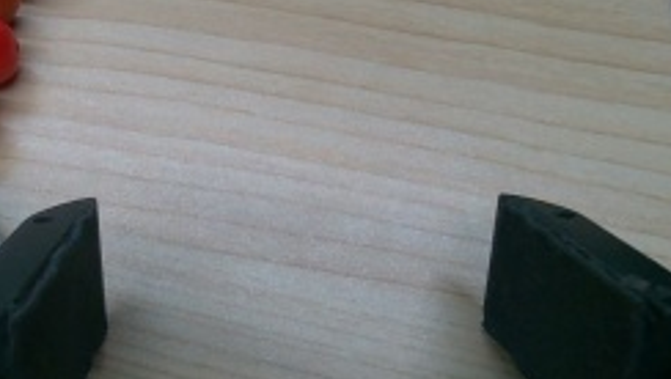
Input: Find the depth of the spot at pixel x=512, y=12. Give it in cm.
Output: The spot at pixel x=512, y=12 sits about 15.2 cm away.
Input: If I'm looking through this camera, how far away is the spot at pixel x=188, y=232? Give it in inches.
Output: About 4.4 in from the camera.
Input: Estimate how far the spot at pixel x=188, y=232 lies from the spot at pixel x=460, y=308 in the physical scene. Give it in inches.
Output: Best guess: 2.0 in.
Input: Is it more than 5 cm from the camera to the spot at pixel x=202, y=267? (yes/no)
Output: yes
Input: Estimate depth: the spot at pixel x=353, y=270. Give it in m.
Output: I'd say 0.112 m.
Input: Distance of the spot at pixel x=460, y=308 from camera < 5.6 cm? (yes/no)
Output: no
